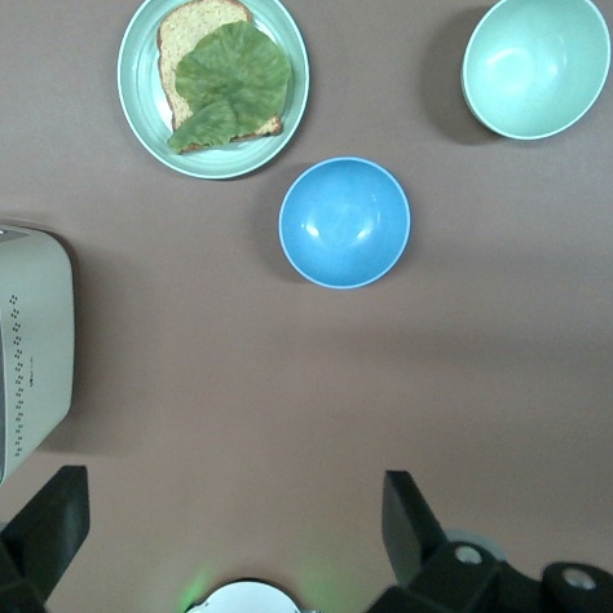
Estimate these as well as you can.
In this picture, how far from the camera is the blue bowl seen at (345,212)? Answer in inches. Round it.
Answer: about 22 inches
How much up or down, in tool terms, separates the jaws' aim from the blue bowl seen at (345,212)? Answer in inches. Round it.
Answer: up by 5 inches
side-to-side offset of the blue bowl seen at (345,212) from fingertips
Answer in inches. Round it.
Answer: right by 4 inches
